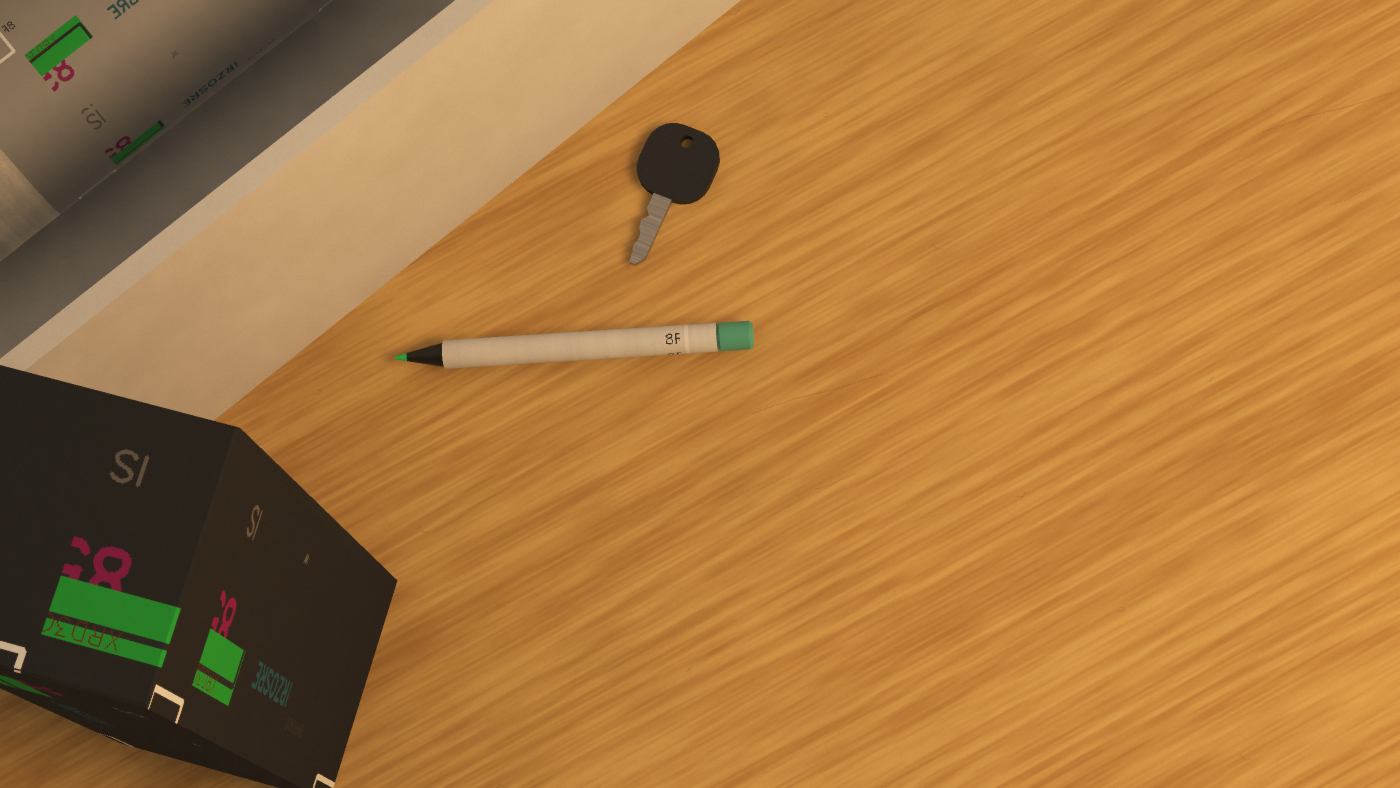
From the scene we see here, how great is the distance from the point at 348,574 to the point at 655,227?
6.00 inches

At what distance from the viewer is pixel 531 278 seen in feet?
2.857

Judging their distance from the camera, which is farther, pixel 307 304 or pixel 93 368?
pixel 307 304

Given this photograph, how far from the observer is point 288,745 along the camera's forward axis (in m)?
0.775

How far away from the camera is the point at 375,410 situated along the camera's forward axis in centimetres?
86.5

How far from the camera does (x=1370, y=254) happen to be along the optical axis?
84.9 centimetres

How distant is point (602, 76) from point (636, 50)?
0.013 m

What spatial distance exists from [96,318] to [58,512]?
105 millimetres

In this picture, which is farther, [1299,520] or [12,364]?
[1299,520]

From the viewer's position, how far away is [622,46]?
0.852m

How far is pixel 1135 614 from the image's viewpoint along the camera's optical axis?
2.717 ft

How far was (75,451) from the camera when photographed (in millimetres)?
665

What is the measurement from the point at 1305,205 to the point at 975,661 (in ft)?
0.563

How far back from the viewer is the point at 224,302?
80.3 centimetres

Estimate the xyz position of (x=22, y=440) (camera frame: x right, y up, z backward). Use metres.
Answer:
(-0.160, -0.011, -0.667)

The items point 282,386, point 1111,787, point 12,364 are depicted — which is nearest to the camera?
point 12,364

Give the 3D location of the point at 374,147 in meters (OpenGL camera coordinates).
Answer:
(-0.091, 0.069, -0.789)
